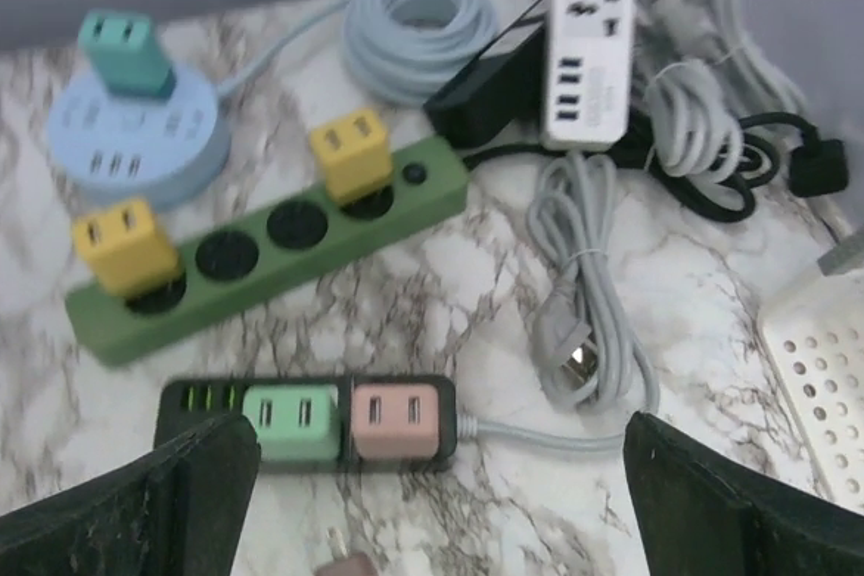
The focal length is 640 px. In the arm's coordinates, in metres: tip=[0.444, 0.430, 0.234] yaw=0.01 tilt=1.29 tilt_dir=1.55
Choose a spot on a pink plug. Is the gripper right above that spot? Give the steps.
Pink plug: pixel (392, 417)
Where the gripper would land: (420, 544)
Gap right in the image: about -0.015 m
Gap up in the image: about 0.047 m
Image right, in the arm's axes = (cos(yaw), sin(yaw)) = (cos(0.01), sin(0.01)) = (1.000, 0.010)
Image up, in the arm's axes = (-sin(yaw), cos(yaw)) = (-0.010, 1.000)
Move = gap right * image right + gap up * image up = -0.015 * (1.000, 0.010) + 0.047 * (-0.010, 1.000) = (-0.015, 0.047) m
Target = tip + move = (0.444, 0.430) + (-0.015, 0.047) = (0.429, 0.477) m
Distance to move = sqrt((-0.015)^2 + 0.047^2) = 0.049 m
Lined up (within 0.02 m)? 0.049 >= 0.02, so no
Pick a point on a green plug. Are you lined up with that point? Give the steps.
Green plug: pixel (297, 419)
Where the gripper would land: (420, 544)
Gap right in the image: about -0.059 m
Gap up in the image: about 0.047 m
Image right, in the arm's axes = (cos(yaw), sin(yaw)) = (cos(0.01), sin(0.01)) = (1.000, 0.010)
Image up, in the arm's axes = (-sin(yaw), cos(yaw)) = (-0.010, 1.000)
Move = gap right * image right + gap up * image up = -0.059 * (1.000, 0.010) + 0.047 * (-0.010, 1.000) = (-0.059, 0.046) m
Target = tip + move = (0.444, 0.430) + (-0.059, 0.046) = (0.385, 0.476) m
Distance to move = sqrt((-0.059)^2 + 0.046^2) = 0.075 m
Lined up (within 0.02 m)? 0.075 >= 0.02, so no
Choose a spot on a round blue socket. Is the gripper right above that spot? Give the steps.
Round blue socket: pixel (136, 130)
Where the gripper would land: (420, 544)
Gap right in the image: about -0.188 m
Gap up in the image: about 0.254 m
Image right, in the arm's axes = (cos(yaw), sin(yaw)) = (cos(0.01), sin(0.01)) = (1.000, 0.010)
Image up, in the arm's axes = (-sin(yaw), cos(yaw)) = (-0.010, 1.000)
Move = gap right * image right + gap up * image up = -0.188 * (1.000, 0.010) + 0.254 * (-0.010, 1.000) = (-0.191, 0.252) m
Target = tip + move = (0.444, 0.430) + (-0.191, 0.252) = (0.253, 0.682) m
Distance to move = sqrt((-0.191)^2 + 0.252^2) = 0.316 m
Lined up (within 0.02 m)? 0.316 >= 0.02, so no
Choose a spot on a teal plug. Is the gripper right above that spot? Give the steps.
Teal plug: pixel (127, 49)
Where the gripper would land: (420, 544)
Gap right in the image: about -0.181 m
Gap up in the image: about 0.276 m
Image right, in the arm's axes = (cos(yaw), sin(yaw)) = (cos(0.01), sin(0.01)) = (1.000, 0.010)
Image up, in the arm's axes = (-sin(yaw), cos(yaw)) = (-0.010, 1.000)
Move = gap right * image right + gap up * image up = -0.181 * (1.000, 0.010) + 0.276 * (-0.010, 1.000) = (-0.184, 0.274) m
Target = tip + move = (0.444, 0.430) + (-0.184, 0.274) = (0.260, 0.704) m
Distance to move = sqrt((-0.184)^2 + 0.274^2) = 0.330 m
Lined up (within 0.02 m)? 0.330 >= 0.02, so no
